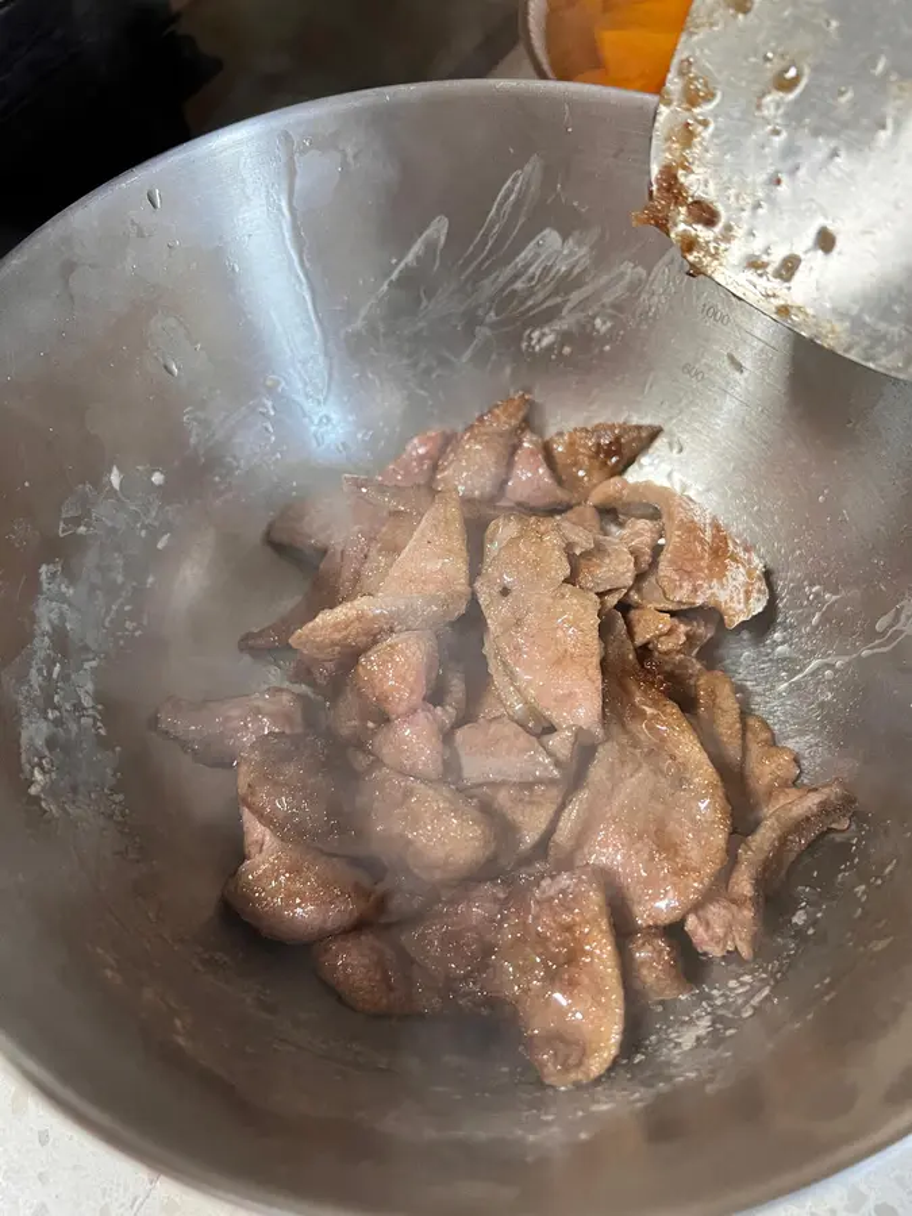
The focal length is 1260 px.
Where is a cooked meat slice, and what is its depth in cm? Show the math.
Pixel: (646, 803)
Endpoints: (616, 614), (657, 924)
Size in the image = √((657 − 616)² + (924 − 614)²) = 313 px
Actual size ≈ 7.3 cm
Depth = focal length × actual size ÷ size in the image = 1260 × 7.3 ÷ 313 = 29.4 cm
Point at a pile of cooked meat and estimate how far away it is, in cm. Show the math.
Pixel: (508, 741)
Endpoints: (470, 427), (551, 1081)
Size in the image = √((551 − 470)² + (1081 − 427)²) = 659 px
Actual size ≈ 15.9 cm
Depth = focal length × actual size ÷ size in the image = 1260 × 15.9 ÷ 659 = 30.4 cm
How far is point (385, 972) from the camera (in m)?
0.28
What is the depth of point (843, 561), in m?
0.32
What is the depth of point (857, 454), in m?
0.31
